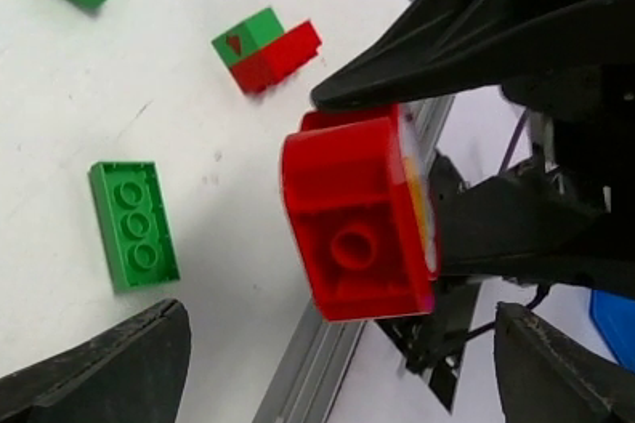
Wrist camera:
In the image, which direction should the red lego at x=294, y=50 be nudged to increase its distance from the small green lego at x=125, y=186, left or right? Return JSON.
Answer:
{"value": "right"}
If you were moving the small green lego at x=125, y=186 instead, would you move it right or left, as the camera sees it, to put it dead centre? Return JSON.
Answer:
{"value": "right"}
